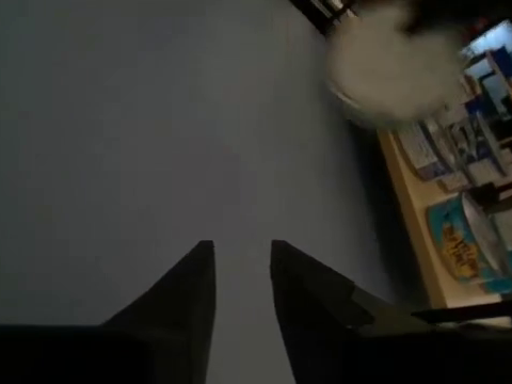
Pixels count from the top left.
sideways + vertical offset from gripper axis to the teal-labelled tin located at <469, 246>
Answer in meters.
0.221 to the right; 0.095 down
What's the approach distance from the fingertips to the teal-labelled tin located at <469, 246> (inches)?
6.8
